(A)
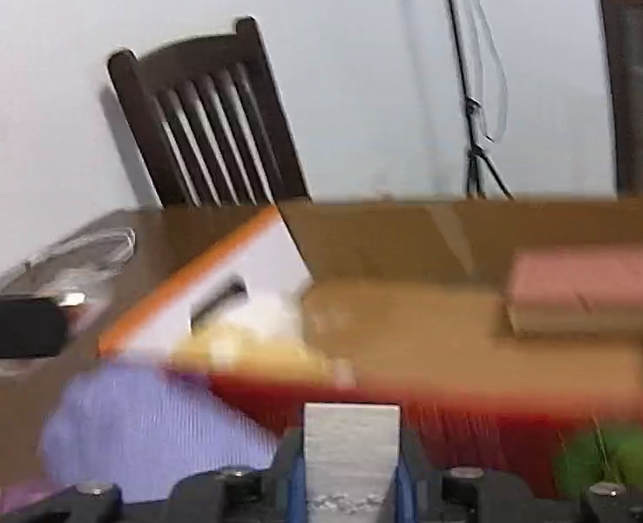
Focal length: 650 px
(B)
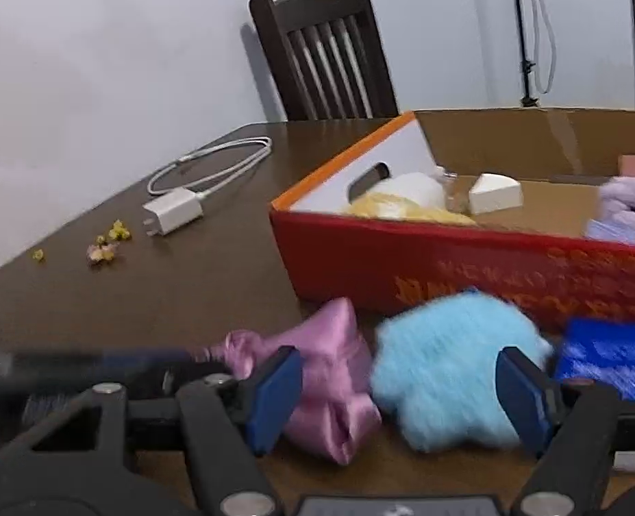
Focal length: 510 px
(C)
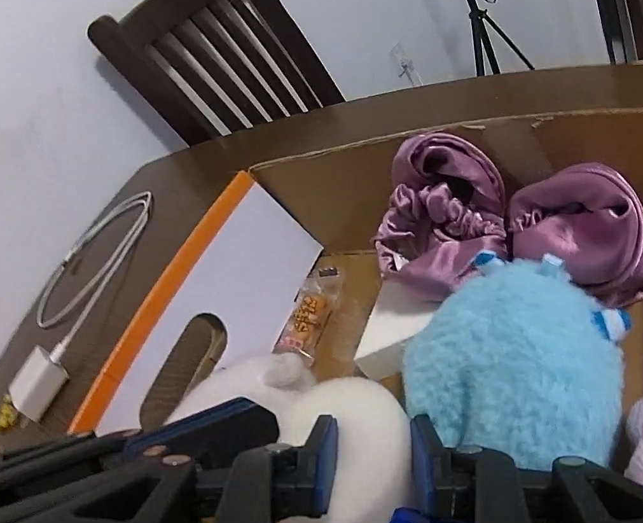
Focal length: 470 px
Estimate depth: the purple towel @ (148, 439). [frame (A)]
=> 260 mm.
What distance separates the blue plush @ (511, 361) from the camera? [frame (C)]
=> 124 mm.
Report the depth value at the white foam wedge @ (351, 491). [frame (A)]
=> 122 mm.
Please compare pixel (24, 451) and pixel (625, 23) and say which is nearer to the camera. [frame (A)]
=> Pixel (24, 451).
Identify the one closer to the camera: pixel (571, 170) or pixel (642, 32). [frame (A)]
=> Pixel (642, 32).
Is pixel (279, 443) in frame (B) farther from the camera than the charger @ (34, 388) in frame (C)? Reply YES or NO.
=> NO.
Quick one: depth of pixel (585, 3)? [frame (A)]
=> 1632 mm.
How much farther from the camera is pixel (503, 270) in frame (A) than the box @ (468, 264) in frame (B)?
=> 205 mm.
